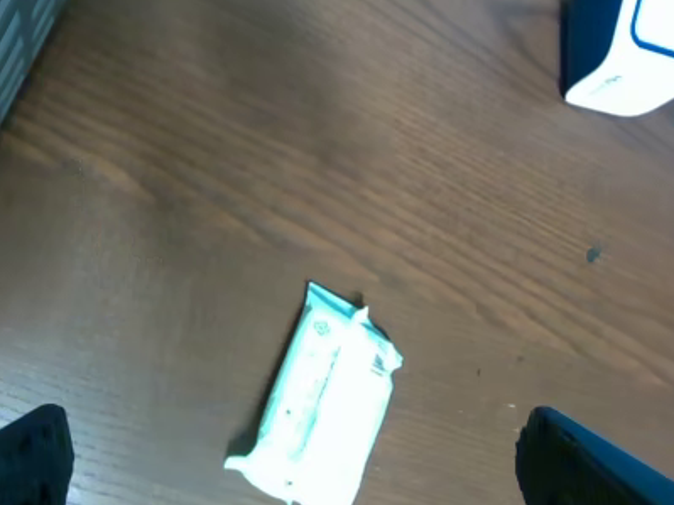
planar gripper move to the pale green packet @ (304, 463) = Right 0.9 centimeters, then down 18.8 centimeters
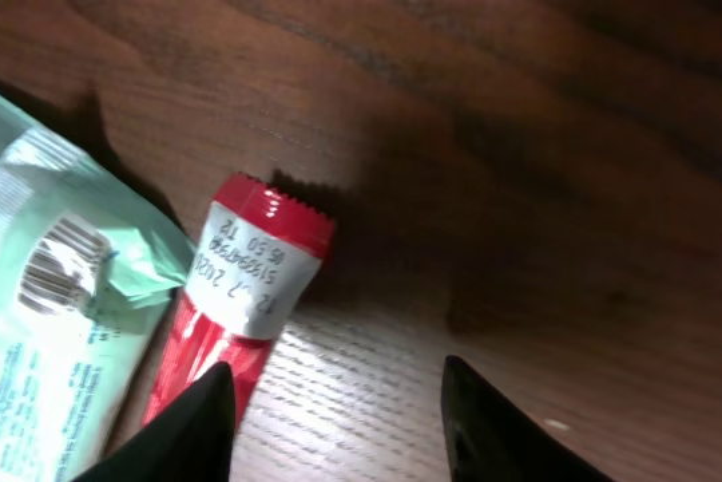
planar gripper move to the pale green packet @ (64, 265) = Left 6.3 centimeters, then up 2.3 centimeters
